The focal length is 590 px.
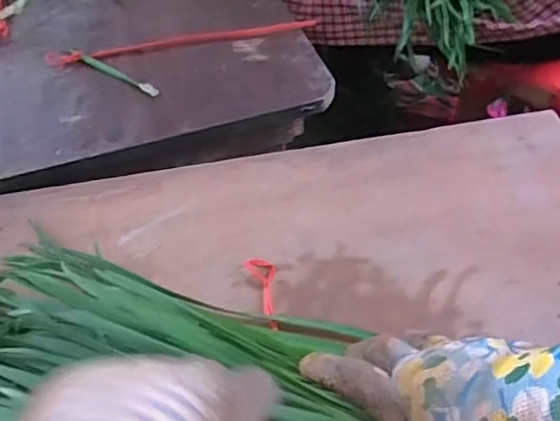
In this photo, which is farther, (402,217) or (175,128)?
(175,128)

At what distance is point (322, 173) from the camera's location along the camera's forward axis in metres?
0.55

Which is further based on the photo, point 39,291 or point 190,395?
point 39,291

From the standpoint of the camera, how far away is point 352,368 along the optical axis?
1.100ft

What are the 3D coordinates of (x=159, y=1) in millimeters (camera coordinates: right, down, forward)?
(-154, -267, 748)

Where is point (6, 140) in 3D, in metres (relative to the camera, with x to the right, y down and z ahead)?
(-0.272, -0.070, 0.583)

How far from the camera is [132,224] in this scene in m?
0.52

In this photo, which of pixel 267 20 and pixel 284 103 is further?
pixel 267 20

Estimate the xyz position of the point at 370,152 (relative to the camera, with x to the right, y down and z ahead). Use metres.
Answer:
(0.088, -0.055, 0.564)

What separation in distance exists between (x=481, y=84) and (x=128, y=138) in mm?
526

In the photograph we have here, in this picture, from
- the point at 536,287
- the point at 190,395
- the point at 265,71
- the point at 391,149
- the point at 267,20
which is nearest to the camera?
the point at 190,395

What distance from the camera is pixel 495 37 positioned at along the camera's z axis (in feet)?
2.40

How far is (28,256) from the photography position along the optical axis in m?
0.51

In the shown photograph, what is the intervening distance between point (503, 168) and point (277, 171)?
0.680 feet

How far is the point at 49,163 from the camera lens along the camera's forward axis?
21.98 inches

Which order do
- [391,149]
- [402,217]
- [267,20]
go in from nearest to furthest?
[402,217] < [391,149] < [267,20]

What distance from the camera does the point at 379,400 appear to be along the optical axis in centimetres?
31.8

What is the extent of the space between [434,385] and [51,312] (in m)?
0.24

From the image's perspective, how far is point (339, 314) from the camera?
0.45 m

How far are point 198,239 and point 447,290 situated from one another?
8.24 inches

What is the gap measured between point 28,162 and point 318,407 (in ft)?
1.27

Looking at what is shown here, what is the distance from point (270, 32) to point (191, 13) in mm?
114

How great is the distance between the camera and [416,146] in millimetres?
565
